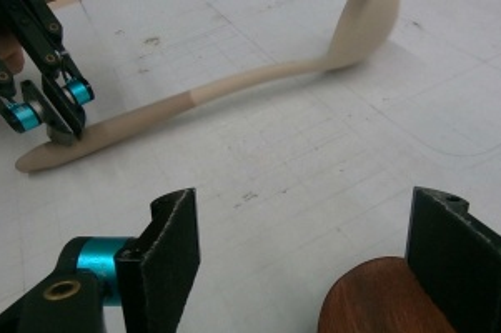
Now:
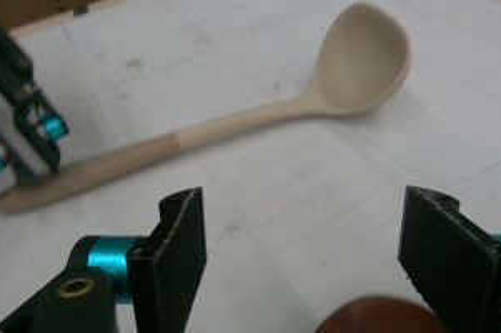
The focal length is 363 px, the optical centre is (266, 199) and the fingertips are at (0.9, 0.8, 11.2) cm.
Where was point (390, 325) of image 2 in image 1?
[404, 284]
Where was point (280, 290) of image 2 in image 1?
[296, 254]
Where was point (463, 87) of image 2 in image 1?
[480, 64]
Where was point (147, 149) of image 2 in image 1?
[164, 107]
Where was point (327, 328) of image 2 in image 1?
[342, 285]
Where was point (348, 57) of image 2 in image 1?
[367, 23]
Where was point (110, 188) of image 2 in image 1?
[133, 146]
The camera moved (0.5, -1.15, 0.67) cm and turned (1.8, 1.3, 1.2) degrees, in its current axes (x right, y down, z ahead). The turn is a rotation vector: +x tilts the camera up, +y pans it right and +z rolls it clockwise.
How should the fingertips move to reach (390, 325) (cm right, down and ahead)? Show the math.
In image 1: (404, 284)
Lens distortion: small
With the camera's turn undone = (404, 284) rotated by (-1.8, -1.3, -1.2) degrees = (398, 293)
Shift in y = 293 - 325 = -32 px
Pixels from centre = 293 - 199 = 94 px
Depth = (focal length * move down - pixels from centre * move ahead) / shift = (363 * (-1.15) - 94 * 0.67) / (-32) = (-417.45 - 62.98) / (-32) = -480.43 / (-32) = 15.0 cm
Right of the camera = (x - centre x) * depth / focal length = (390 - 266) * 15.0 / 363 = 5.1 cm
Down from the camera = (y - centre y) * depth / focal length = (325 - 199) * 15.0 / 363 = 5.2 cm
Offset = (right, down, depth) - fingertips = (5.1, 5.2, 15.0) - (0.9, 0.8, 11.2) = (4.2, 4.4, 3.8) cm
Would closing now pinch that exact spot? no
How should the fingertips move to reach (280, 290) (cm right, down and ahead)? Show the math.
In image 1: (296, 254)
Lens distortion: small
With the camera's turn undone = (296, 254) rotated by (-1.8, -1.3, -1.2) degrees = (289, 265)
Shift in y = 265 - 290 = -25 px
Pixels from centre = 265 - 199 = 66 px
Depth = (focal length * move down - pixels from centre * move ahead) / shift = (363 * (-1.15) - 66 * 0.67) / (-25) = (-417.45 - 44.22) / (-25) = -461.67 / (-25) = 18.5 cm
Right of the camera = (x - centre x) * depth / focal length = (280 - 266) * 18.5 / 363 = 0.7 cm
Down from the camera = (y - centre y) * depth / focal length = (290 - 199) * 18.5 / 363 = 4.6 cm
Offset = (right, down, depth) - fingertips = (0.7, 4.6, 18.5) - (0.9, 0.8, 11.2) = (-0.2, 3.8, 7.3) cm
Would closing now pinch that exact spot? no
